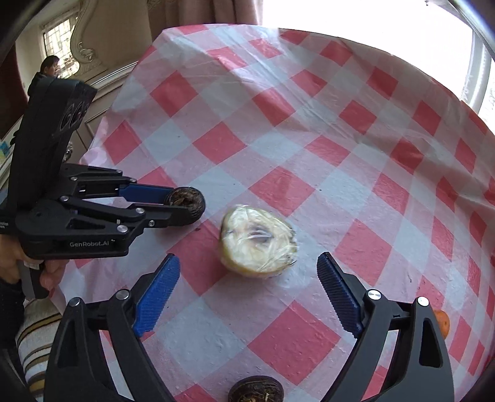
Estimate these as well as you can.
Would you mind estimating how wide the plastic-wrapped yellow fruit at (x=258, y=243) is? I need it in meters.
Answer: 0.060 m
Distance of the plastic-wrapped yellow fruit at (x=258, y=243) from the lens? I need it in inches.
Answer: 5.3 in
